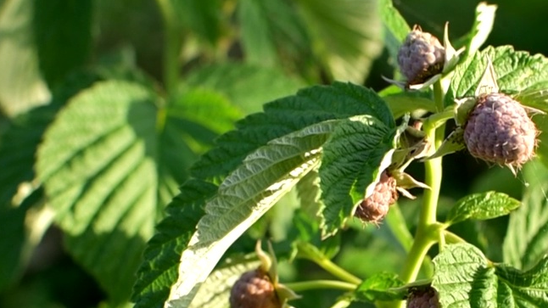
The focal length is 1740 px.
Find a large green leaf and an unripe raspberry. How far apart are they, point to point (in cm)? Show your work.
Large green leaf: pixel (229, 188), depth: about 30.9 cm
Unripe raspberry: pixel (500, 131), depth: about 30.4 cm
Offset across the image: about 4.9 cm
Depth offset = 30.9 - 30.4 = 0.5 cm
Total distance = sqrt(offset across the image^2 + depth offset^2) = sqrt(4.9^2 + 0.5^2) = 4.9 cm
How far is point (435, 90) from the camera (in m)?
0.33
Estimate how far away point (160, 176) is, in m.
0.43
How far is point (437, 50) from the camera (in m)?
0.33
